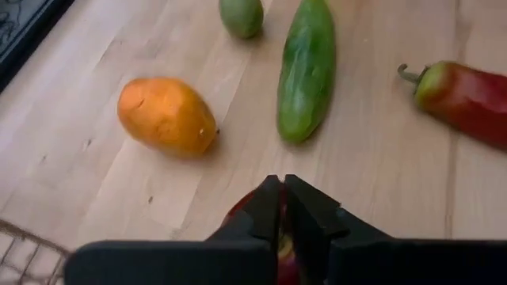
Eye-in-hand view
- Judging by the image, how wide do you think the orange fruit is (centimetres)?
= 5.6
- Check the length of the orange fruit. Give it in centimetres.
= 7.9
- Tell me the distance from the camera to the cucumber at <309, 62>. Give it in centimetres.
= 20.4
